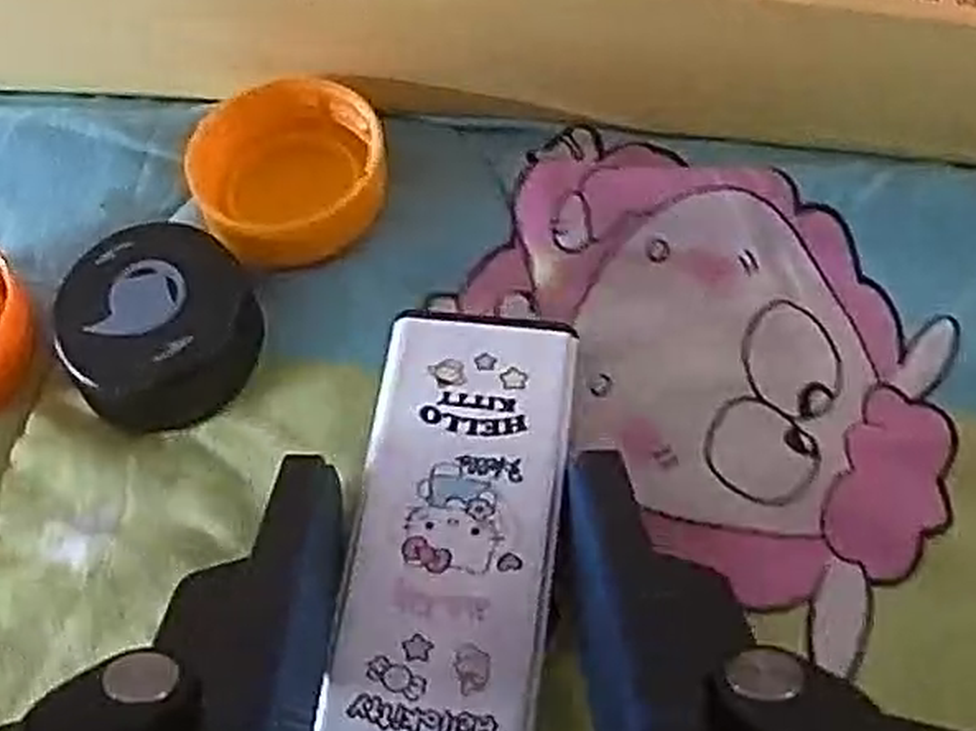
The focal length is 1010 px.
If only the left half of the picture were kept, would the black cap located at 157,328 be cropped out?
1: no
2: yes
Answer: 1
If one sentence says the black cap located at 157,328 is not left of centre and another says the black cap located at 157,328 is not right of centre, which sentence is wrong, the second or the first?
1: the first
2: the second
Answer: 1
To get rid of the yellow-orange cap located at 285,172 with a single half-width crop, which side should I cut away, left or right?
1: right
2: left
Answer: 2
